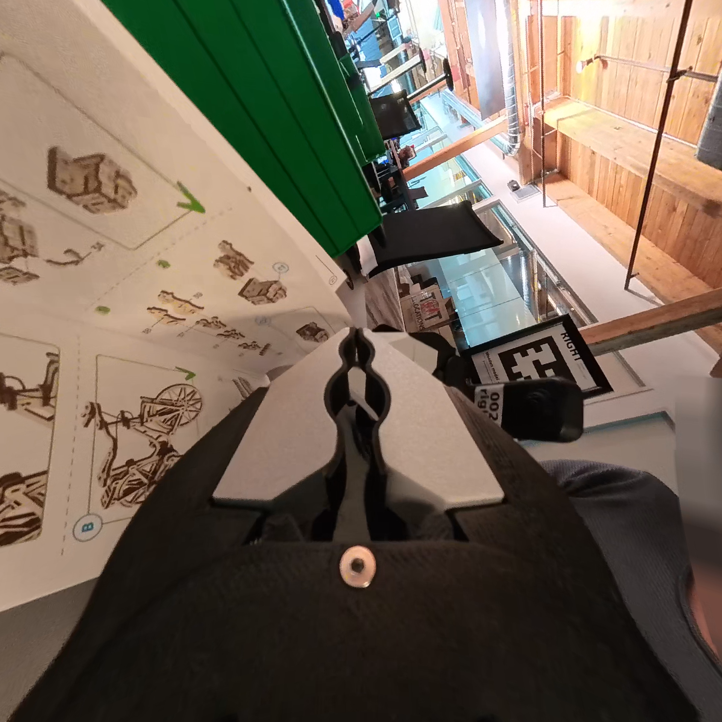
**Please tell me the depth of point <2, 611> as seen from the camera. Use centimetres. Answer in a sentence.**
From where the picture was taken, point <2, 611> is about 7.9 centimeters away.

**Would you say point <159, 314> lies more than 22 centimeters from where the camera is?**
no

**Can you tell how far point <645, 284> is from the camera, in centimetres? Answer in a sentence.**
The range from the camera to point <645, 284> is 370.5 centimeters.

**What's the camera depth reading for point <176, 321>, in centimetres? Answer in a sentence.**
The camera sees point <176, 321> at a depth of 12.9 centimeters.

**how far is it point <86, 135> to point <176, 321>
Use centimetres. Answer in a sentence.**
A string stretched from point <86, 135> to point <176, 321> would measure 7.3 centimeters.

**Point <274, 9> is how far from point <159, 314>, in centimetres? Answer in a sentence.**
As the crow flies, point <159, 314> to point <274, 9> is 17.5 centimeters.

